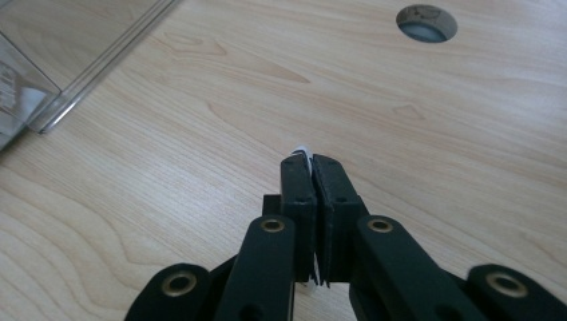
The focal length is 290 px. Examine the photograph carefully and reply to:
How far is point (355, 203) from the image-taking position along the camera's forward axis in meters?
0.08

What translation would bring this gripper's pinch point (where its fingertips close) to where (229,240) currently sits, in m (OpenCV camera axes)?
(-0.039, 0.036, 0.050)

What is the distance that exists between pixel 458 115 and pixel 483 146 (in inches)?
1.04

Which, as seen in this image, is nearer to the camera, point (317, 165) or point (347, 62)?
point (317, 165)

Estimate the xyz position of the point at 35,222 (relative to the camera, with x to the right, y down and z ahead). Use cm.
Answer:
(-14.6, 3.6, 17.0)

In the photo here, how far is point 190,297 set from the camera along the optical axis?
5.4 centimetres

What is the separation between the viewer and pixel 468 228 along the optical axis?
0.16m

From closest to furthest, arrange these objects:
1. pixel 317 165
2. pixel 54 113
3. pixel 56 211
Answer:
pixel 317 165 < pixel 56 211 < pixel 54 113

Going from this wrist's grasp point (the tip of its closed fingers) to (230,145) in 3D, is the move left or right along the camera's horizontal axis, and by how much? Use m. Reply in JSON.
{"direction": "left", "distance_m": 0.043}

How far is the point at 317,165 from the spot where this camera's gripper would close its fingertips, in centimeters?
1.0

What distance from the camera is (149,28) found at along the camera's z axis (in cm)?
24.8

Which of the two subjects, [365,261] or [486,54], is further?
[486,54]

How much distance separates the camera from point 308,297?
0.485ft

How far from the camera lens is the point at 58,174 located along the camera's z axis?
0.18 meters

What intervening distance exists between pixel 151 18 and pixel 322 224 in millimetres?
256

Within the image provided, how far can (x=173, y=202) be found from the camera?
0.570 feet

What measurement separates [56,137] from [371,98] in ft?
0.72

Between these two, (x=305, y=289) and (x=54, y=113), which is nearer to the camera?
(x=305, y=289)

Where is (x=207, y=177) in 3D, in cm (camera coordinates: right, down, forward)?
(-4.6, 1.0, 18.1)

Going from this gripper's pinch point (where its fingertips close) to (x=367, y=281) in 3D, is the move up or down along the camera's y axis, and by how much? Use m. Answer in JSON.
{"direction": "down", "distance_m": 0.020}

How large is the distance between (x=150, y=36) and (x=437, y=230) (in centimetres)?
25.8

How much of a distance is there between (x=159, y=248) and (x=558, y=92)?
0.28 meters

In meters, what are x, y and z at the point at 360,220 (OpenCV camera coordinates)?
(0.020, 0.015, 0.075)

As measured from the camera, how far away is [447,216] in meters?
0.17

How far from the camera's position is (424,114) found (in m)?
0.20

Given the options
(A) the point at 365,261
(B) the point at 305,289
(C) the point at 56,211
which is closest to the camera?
(A) the point at 365,261

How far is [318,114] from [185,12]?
0.525 ft
